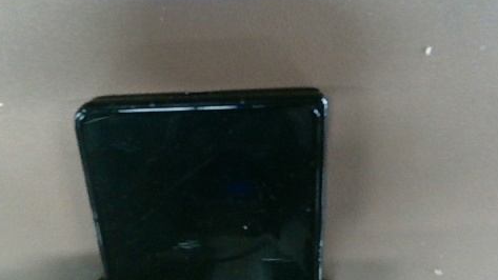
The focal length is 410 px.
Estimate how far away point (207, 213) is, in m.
0.120
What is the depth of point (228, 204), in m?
0.119
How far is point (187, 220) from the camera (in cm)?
12.1
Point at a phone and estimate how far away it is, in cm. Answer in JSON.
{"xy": [205, 180], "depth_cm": 11.6}
